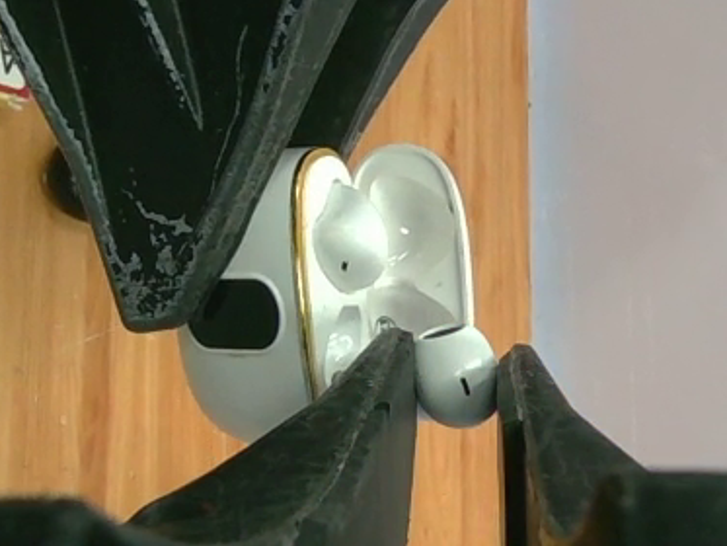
(1) The surface at (191, 443) is it farther from camera than the surface at (322, 153)?
Solution: Yep
(2) camera to the surface at (170, 320) longer than camera to the surface at (10, 155)?
Solution: Nope
(3) What's the distance between the surface at (10, 155) and the surface at (170, 320)?
Solution: 25.5 centimetres
(4) is the surface at (133, 424) behind the surface at (657, 392) depth-wise
Solution: Nope
(5) Distance of the surface at (78, 463) from the lens?
Solution: 38.5 centimetres
(6) what's the real distance the surface at (657, 392) to the surface at (191, 443)
Solution: 41.9 centimetres
